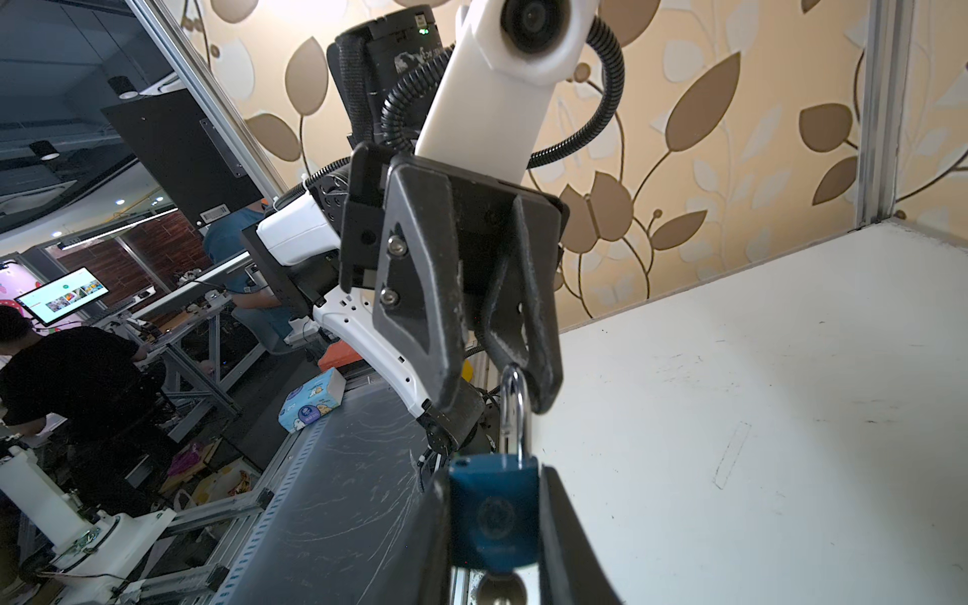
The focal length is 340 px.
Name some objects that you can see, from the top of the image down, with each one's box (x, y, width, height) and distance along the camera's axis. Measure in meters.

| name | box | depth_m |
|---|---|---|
| black panel | [102, 90, 161, 137] | 0.662 |
| blue tissue pack | [278, 368, 67, 65] | 0.811 |

